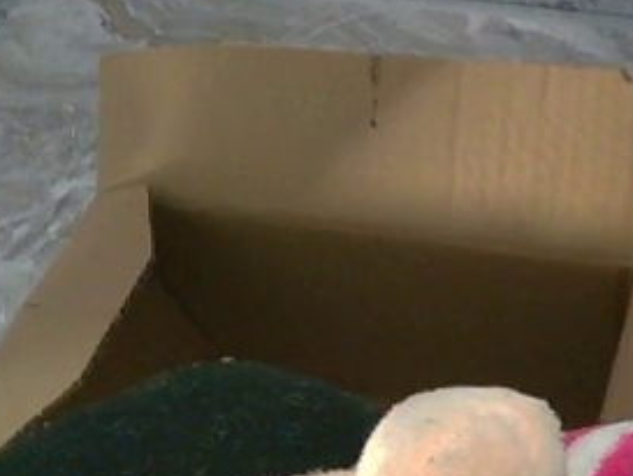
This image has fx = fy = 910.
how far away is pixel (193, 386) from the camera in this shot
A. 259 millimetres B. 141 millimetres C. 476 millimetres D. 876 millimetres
B
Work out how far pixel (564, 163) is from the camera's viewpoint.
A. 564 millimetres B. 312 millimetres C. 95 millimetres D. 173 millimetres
B
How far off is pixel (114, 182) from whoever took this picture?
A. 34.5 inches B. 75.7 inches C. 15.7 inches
C
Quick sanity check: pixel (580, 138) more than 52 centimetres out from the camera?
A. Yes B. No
B
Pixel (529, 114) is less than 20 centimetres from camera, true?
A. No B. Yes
A
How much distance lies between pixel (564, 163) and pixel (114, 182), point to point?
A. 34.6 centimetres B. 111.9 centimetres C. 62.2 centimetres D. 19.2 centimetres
D
